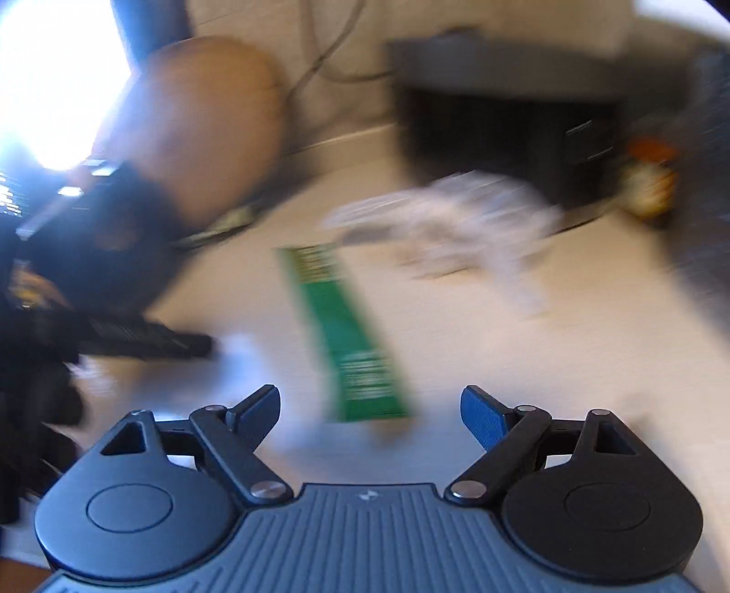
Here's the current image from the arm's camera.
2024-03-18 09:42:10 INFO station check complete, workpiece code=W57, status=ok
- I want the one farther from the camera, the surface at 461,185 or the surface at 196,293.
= surface at 196,293
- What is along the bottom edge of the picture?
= A black gripper.
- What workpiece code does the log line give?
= W57
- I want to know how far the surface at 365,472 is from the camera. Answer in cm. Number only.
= 21.3
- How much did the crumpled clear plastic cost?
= The photo can't show that.
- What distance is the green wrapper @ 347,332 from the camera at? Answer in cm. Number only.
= 30.8
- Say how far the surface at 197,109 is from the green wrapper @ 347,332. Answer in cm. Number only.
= 41.3
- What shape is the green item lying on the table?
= A long, narrow strip.
